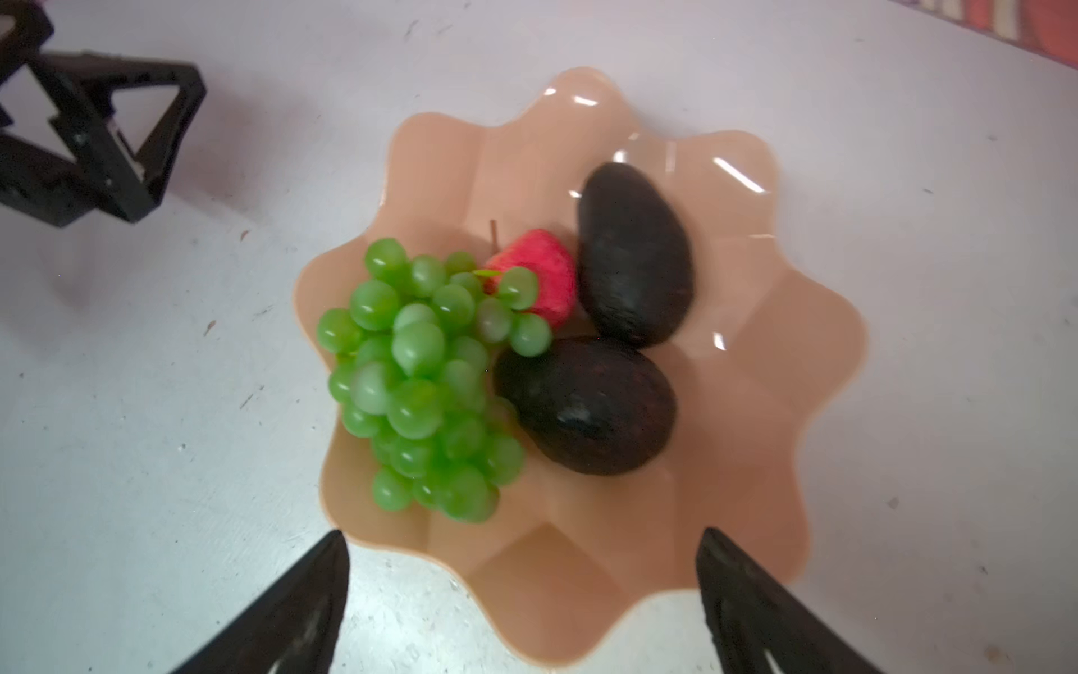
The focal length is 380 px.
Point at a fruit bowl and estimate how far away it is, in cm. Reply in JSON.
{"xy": [585, 543], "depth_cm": 17.7}
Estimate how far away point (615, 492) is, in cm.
19.3
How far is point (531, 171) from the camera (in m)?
0.217
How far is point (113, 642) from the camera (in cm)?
20.0
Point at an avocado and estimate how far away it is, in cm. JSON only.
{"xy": [634, 260], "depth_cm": 17.7}
